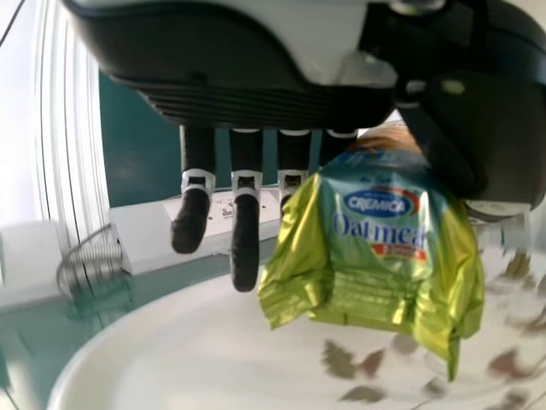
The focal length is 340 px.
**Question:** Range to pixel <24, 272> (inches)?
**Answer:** About 12.6 inches

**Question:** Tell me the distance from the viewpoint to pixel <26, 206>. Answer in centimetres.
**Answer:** About 38.5 centimetres

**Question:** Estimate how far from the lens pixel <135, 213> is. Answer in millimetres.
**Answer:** About 450 millimetres

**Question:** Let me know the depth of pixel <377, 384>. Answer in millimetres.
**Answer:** About 114 millimetres

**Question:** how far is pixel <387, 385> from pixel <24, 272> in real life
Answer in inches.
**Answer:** About 16.0 inches

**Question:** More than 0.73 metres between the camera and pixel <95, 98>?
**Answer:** Nope

